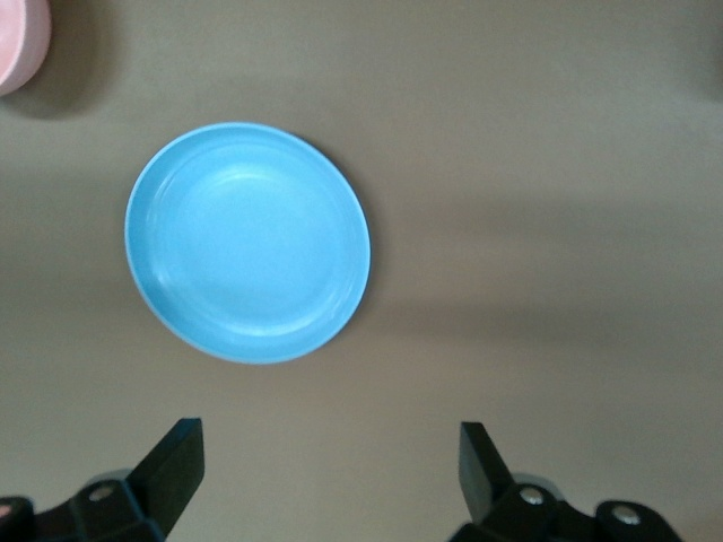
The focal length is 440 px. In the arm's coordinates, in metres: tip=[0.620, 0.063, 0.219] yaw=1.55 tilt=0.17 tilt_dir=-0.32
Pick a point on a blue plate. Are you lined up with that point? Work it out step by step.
Blue plate: at (246, 234)
Going straight down, the gripper lands at: (361, 276)
Error right in the image ~ -0.098 m
Error up in the image ~ 0.033 m
Image right, in the arm's axes = (cos(yaw), sin(yaw)) = (cos(1.55), sin(1.55)) = (0.021, 1.000)
Image up, in the arm's axes = (-sin(yaw), cos(yaw)) = (-1.000, 0.021)
Move = error right * image right + error up * image up = -0.098 * (0.021, 1.000) + 0.033 * (-1.000, 0.021) = (-0.035, -0.097) m
New position = tip + move = (0.620, 0.063) + (-0.035, -0.097) = (0.585, -0.034) m
Length of the move = sqrt((-0.035)**2 + (-0.097)**2) = 0.103 m
Lined up (within 0.02 m)? 0.103 >= 0.02, so no
